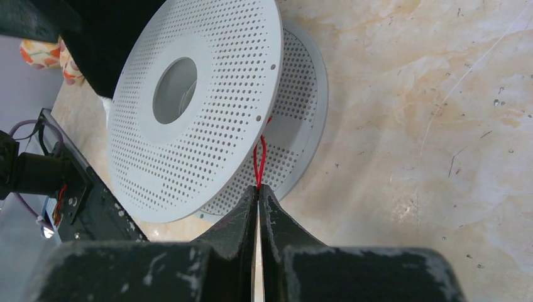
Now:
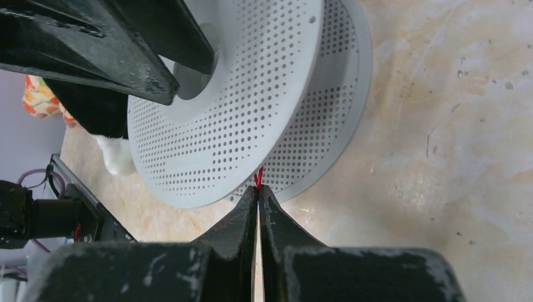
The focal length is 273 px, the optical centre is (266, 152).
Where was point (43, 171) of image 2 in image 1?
[33, 123]
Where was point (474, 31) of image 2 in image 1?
[519, 63]
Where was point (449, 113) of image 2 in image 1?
[478, 139]
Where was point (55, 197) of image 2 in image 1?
[42, 153]
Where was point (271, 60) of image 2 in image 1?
moved
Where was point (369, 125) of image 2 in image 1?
[395, 137]
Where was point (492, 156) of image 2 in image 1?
[515, 187]
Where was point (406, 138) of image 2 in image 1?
[430, 156]
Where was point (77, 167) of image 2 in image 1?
[69, 126]
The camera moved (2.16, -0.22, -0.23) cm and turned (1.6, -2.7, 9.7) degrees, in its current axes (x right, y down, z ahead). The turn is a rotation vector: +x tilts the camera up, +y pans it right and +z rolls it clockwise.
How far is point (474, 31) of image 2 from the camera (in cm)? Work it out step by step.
Match in image 1: (519, 63)
Lens distortion: small
With the camera's turn undone = (519, 63) rotated by (-1.6, 2.7, -9.7) degrees = (522, 24)
Shift in x = 522 - 474 = 48 px
Pixels from centre = 522 - 266 = 256 px
Depth = (focal length * move right - pixels from centre * move ahead) / shift = (273 * 2.16 - 256 * (-0.23)) / 48 = (589.68 - (-58.88)) / 48 = 648.56 / 48 = 13.5 cm
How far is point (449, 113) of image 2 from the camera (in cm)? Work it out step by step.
Match in image 1: (478, 139)
Lens distortion: small
With the camera's turn undone = (478, 139) rotated by (-1.6, 2.7, -9.7) degrees = (494, 108)
Shift in x = 494 - 449 = 45 px
Pixels from centre = 494 - 266 = 228 px
Depth = (focal length * move right - pixels from centre * move ahead) / shift = (273 * 2.16 - 228 * (-0.23)) / 45 = (589.68 - (-52.44)) / 45 = 642.12 / 45 = 14.3 cm
